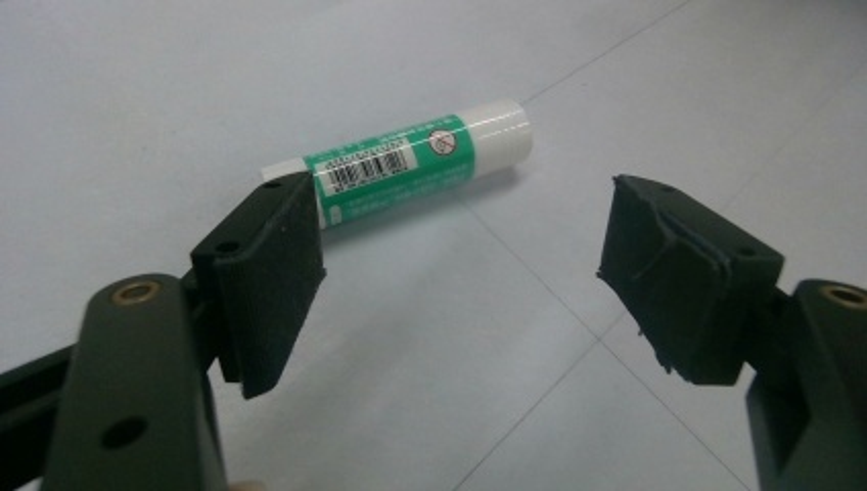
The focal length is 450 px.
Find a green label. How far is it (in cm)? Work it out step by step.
Position in the image: (387, 168)
Endpoints: (383, 135), (402, 200)
Size in pixels = √((402 − 383)² + (200 − 135)²) = 68 px
Real size ≈ 2.3 cm
Distance = focal length × real size ÷ size in pixels = 450 × 2.3 ÷ 68 = 15.2 cm
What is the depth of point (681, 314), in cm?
8.5
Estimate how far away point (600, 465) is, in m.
0.132
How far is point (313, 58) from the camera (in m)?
0.198
